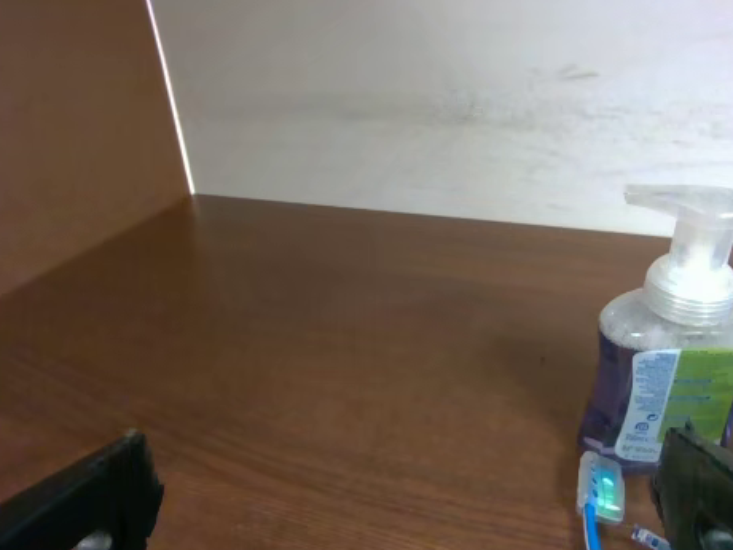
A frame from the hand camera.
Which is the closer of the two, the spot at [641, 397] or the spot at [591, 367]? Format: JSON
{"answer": "spot at [641, 397]"}
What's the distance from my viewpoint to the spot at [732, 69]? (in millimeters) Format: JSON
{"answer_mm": 464}
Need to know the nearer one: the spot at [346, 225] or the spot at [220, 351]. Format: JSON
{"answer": "spot at [220, 351]"}
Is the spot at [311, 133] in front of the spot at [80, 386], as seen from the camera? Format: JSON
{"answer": false}
